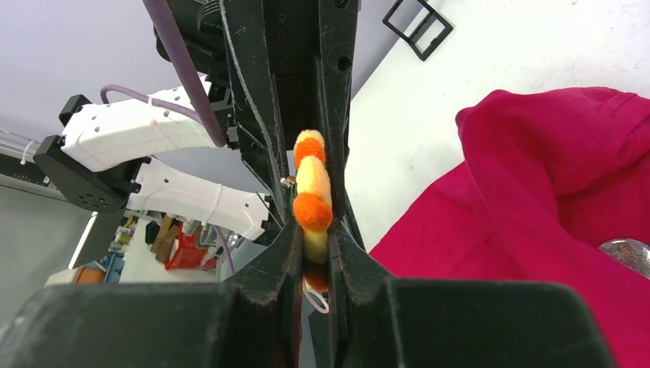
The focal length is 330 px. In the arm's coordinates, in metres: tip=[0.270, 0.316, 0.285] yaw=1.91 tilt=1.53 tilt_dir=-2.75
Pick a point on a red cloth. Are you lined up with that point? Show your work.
Red cloth: pixel (545, 195)
Where the gripper would land if lowered straight down: (575, 318)
Offset right in the image ~ 0.038 m (as if seen from straight overhead; perspective puts the point's pixel left of the landing spot)
Offset up in the image ~ 0.080 m
Image right, in the arm's axes = (cos(yaw), sin(yaw)) = (cos(1.91), sin(1.91)) = (-0.333, 0.943)
Image up, in the arm's axes = (-sin(yaw), cos(yaw)) = (-0.943, -0.333)
Move = offset right * image right + offset up * image up = 0.038 * (-0.333, 0.943) + 0.080 * (-0.943, -0.333) = (-0.088, 0.009) m
Target = tip + move = (0.270, 0.316) + (-0.088, 0.009) = (0.182, 0.325) m
Distance to move = sqrt((-0.088)**2 + 0.009**2) = 0.088 m
Lined up (within 0.02 m)? 0.088 >= 0.02, so no
